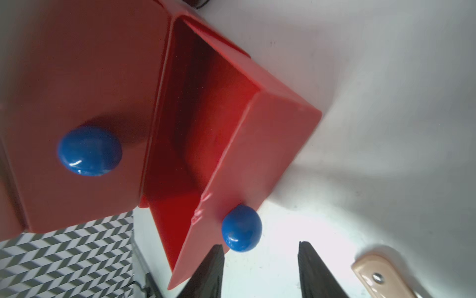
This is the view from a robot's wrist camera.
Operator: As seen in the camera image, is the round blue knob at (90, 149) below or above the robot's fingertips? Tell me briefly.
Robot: The round blue knob at (90, 149) appears above the robot's fingertips in the camera image.
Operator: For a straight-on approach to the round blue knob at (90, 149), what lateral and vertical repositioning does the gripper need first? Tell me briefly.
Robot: Approximately 4.0 inches to the left and 1.7 inches up.
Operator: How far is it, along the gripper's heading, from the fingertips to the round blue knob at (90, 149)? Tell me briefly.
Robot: 1.2 inches ahead.
